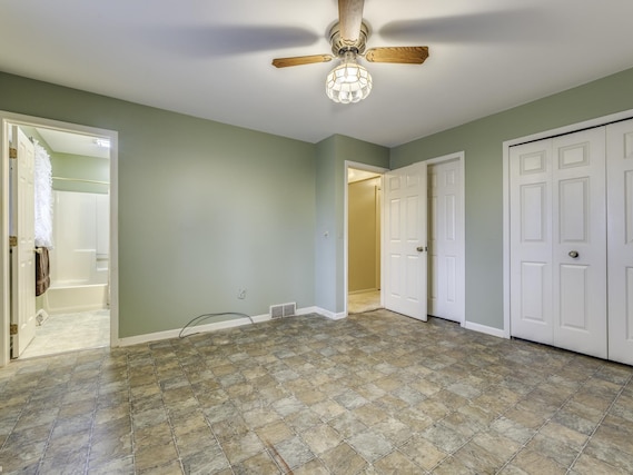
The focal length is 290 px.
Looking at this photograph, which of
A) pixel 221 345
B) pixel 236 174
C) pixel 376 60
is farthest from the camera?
pixel 236 174

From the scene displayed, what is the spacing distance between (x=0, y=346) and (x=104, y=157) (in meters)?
3.49

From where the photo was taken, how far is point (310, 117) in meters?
3.35

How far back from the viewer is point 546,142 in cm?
288

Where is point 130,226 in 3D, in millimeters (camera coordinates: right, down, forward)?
(-1909, -115, 2997)

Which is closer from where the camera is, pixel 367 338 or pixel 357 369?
pixel 357 369

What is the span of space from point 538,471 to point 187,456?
1.69 meters

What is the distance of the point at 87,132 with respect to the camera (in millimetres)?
2820

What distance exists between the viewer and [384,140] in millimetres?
4146

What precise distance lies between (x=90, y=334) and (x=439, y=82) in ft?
14.9

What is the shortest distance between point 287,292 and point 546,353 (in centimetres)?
292

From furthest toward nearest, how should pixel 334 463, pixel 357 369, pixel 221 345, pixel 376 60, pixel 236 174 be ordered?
pixel 236 174 → pixel 221 345 → pixel 357 369 → pixel 376 60 → pixel 334 463

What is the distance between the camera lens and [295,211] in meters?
4.10

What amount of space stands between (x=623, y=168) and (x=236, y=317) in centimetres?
412

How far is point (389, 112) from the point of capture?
3222 mm

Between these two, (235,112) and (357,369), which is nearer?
(357,369)

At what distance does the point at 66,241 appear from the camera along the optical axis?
482cm

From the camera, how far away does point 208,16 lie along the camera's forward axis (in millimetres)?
1861

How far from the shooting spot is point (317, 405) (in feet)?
6.19

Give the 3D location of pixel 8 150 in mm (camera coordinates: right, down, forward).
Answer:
(-2664, -752, 2536)

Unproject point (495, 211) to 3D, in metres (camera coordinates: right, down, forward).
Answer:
(2.04, -0.29, 3.25)

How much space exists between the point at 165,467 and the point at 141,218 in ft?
7.86

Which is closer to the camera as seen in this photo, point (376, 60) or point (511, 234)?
point (376, 60)
